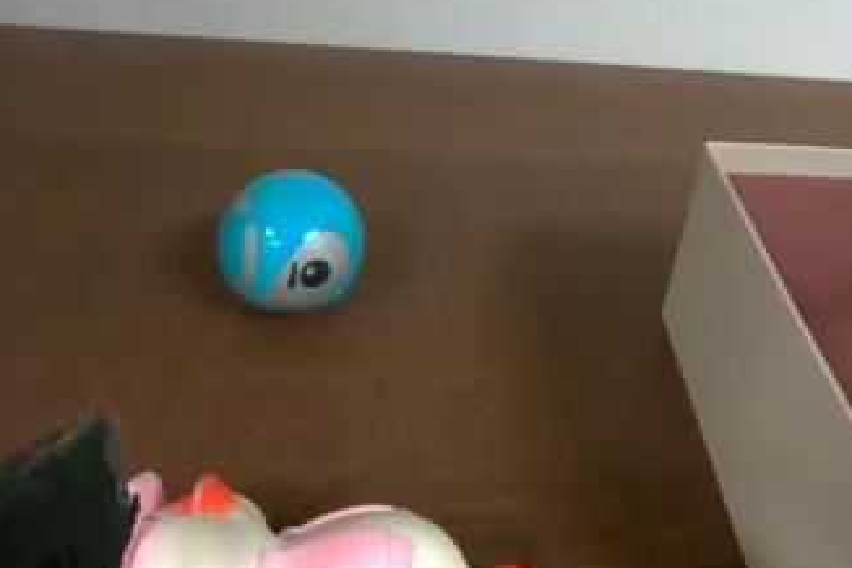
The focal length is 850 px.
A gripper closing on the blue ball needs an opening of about 5.6 centimetres.
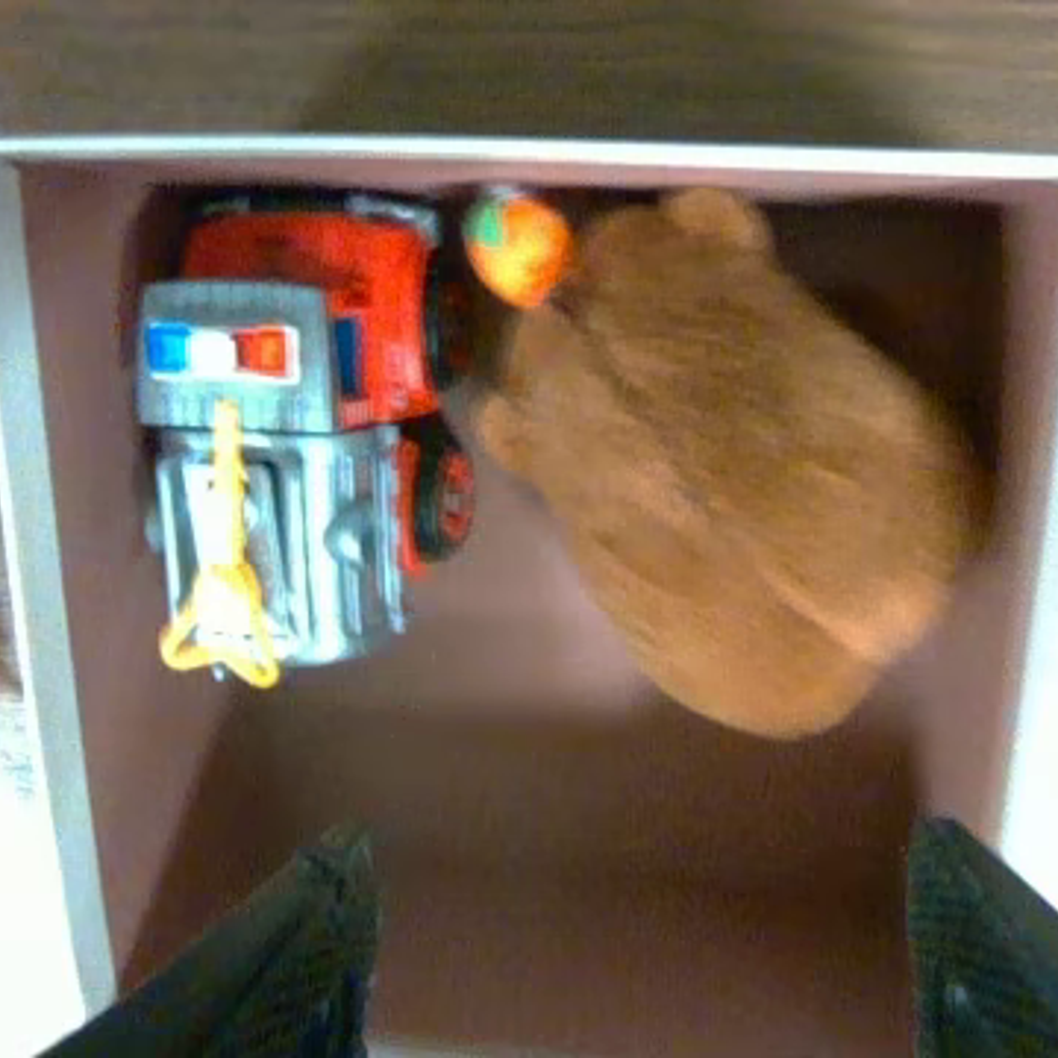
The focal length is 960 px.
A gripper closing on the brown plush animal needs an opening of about 9.5 centimetres.
